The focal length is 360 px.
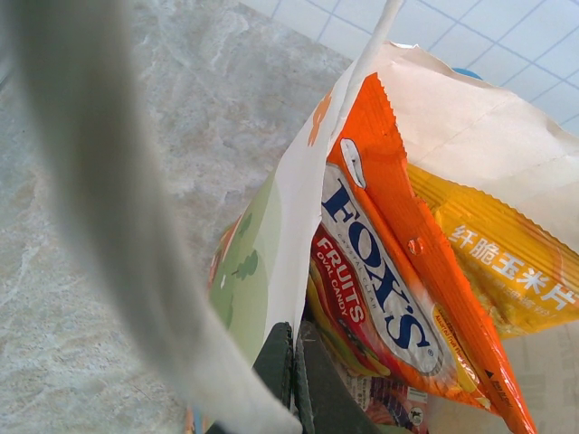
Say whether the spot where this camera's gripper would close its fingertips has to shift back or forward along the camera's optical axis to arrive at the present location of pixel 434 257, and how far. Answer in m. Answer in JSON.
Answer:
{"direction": "forward", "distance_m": 0.026}

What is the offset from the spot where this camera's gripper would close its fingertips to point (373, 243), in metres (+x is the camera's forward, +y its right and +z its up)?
(0.047, 0.033, 0.023)

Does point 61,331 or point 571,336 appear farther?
point 61,331

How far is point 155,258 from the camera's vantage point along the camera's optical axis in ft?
1.036

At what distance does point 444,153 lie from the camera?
0.612 feet

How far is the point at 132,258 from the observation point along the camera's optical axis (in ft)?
1.002

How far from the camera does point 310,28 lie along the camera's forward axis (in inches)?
20.61

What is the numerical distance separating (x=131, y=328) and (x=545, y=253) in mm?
293

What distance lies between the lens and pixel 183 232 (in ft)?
1.131

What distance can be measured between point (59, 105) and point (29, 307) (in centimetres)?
17.9

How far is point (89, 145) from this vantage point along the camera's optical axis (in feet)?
1.040

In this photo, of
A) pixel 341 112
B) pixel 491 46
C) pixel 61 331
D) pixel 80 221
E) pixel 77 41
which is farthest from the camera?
pixel 491 46

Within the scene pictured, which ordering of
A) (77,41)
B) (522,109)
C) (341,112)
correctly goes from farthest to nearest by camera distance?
(77,41) → (522,109) → (341,112)

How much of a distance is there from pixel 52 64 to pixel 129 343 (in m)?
0.268

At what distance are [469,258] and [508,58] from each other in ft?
1.634

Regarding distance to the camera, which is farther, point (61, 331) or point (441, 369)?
point (61, 331)

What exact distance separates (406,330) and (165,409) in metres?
0.236

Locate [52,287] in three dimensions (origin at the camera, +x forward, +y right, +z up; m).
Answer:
(0.289, -0.194, -0.056)

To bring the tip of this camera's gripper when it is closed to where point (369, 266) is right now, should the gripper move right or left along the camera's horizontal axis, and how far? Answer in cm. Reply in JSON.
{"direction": "right", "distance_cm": 3.2}

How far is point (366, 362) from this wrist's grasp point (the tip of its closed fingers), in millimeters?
89

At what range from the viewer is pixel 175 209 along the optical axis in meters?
0.350

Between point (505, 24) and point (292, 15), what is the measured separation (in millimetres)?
288

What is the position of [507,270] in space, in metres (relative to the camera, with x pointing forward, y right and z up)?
(0.140, 0.087, -0.021)

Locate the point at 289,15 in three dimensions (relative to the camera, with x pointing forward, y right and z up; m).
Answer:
(0.513, 0.001, 0.296)

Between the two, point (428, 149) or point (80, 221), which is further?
point (80, 221)

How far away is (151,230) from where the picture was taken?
324 mm

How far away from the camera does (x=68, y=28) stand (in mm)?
349
